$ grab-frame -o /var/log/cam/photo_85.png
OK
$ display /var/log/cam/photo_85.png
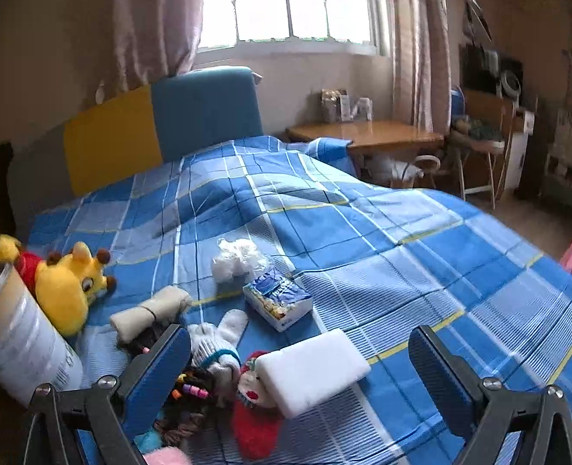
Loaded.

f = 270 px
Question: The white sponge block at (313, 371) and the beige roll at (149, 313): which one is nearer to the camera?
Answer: The white sponge block

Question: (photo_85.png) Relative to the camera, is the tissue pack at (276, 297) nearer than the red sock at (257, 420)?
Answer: No

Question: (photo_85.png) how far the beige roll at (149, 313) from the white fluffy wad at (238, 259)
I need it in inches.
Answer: 5.4 inches

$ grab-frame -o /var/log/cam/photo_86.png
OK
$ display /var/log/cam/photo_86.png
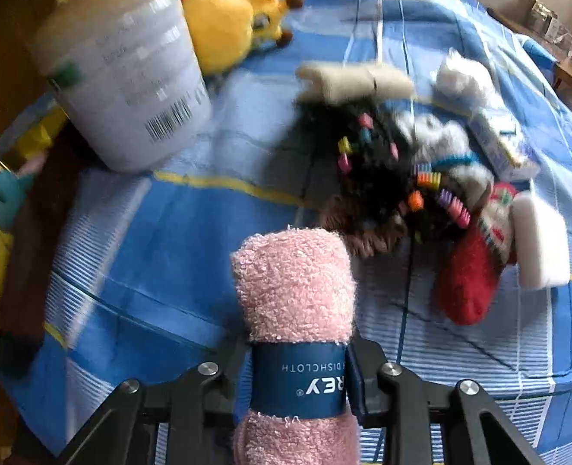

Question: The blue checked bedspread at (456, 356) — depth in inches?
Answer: 4.8 inches

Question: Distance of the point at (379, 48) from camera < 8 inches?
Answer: No

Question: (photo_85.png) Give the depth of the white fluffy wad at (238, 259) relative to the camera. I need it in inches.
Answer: 13.6 inches

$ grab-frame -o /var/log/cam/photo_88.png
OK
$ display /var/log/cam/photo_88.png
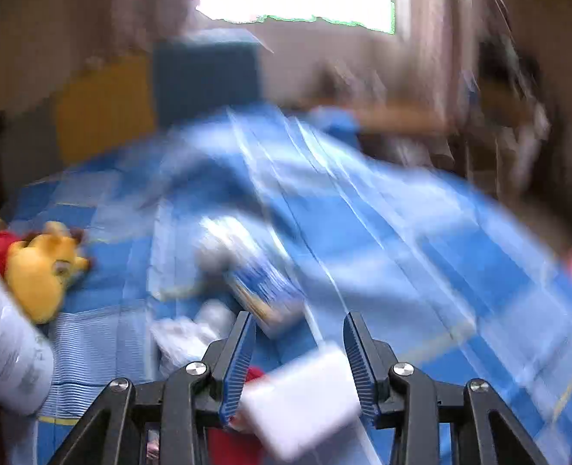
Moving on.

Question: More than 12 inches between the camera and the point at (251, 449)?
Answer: No

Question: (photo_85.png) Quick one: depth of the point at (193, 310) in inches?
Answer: 12.7 inches

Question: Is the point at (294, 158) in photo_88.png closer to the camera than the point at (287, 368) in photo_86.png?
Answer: No

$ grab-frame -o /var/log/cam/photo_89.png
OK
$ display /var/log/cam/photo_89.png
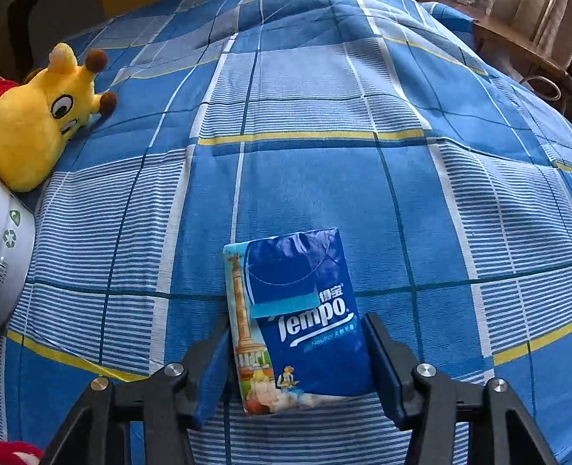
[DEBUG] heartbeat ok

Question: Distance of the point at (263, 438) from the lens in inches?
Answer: 3.6 inches

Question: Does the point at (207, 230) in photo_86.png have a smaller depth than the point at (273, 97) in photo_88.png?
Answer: Yes

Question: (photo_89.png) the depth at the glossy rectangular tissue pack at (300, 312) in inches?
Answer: 3.8 inches

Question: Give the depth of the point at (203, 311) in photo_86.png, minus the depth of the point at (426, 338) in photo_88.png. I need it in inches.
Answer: -2.9 inches

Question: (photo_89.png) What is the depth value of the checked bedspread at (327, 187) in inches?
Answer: 6.1 inches

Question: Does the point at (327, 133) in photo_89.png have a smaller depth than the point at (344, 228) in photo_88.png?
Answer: Yes

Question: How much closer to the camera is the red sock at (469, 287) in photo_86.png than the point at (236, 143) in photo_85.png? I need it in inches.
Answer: 27.9 inches

